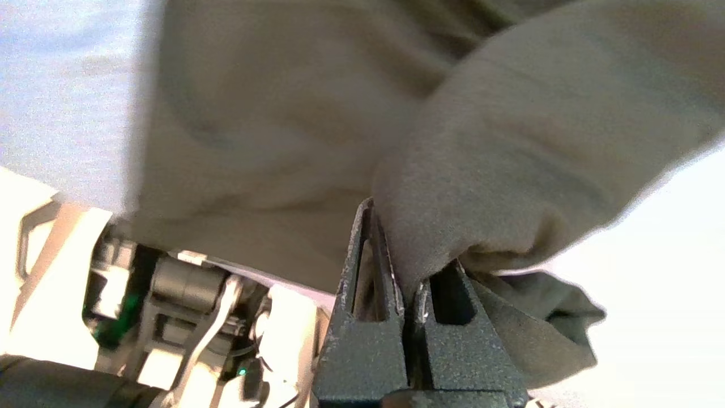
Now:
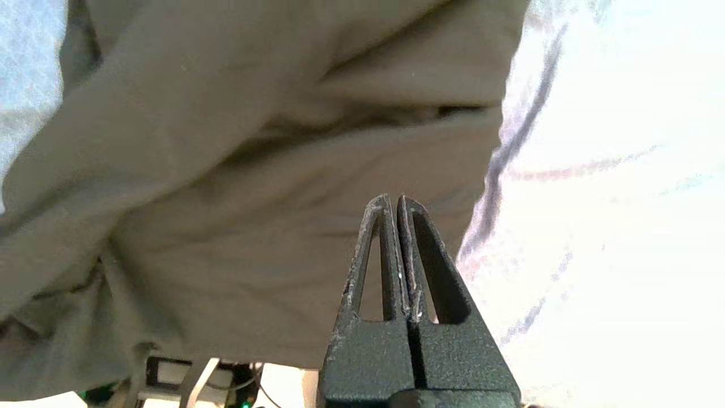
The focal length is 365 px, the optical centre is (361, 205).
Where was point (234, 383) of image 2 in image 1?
[233, 350]
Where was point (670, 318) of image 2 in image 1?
[660, 320]
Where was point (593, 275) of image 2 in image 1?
[593, 270]
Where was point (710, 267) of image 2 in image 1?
[702, 278]
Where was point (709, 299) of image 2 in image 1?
[697, 308]
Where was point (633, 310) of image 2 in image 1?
[626, 308]
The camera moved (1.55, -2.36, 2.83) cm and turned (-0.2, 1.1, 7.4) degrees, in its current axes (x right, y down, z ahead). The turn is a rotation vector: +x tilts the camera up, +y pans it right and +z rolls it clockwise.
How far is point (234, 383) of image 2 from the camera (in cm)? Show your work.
Match in image 1: (233, 350)
Lens distortion: small
Corrected for the turn = (233, 350) rotated by (0.2, -1.1, -7.4) degrees = (245, 365)
Parallax in y = 365 - 383 = -18 px
Pixels from centre = 365 - 205 = 160 px
Depth = (focal length · move down - pixels from centre · move ahead) / parallax = (365 · (-2.36) - 160 · 2.83) / (-18) = (-861.4 - 452.8) / (-18) = -1314.2 / (-18) = 73.0 cm
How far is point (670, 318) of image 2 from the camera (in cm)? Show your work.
Match in image 1: (660, 320)
Lens distortion: small
Corrected for the turn = (660, 320) rotated by (0.2, -1.1, -7.4) degrees = (660, 278)
Parallax in y = 278 - 318 = -40 px
Pixels from centre = 278 - 205 = 73 px
Depth = (focal length · move down - pixels from centre · move ahead) / parallax = (365 · (-2.36) - 73 · 2.83) / (-40) = (-861.4 - 206.59) / (-40) = -1067.99 / (-40) = 26.7 cm
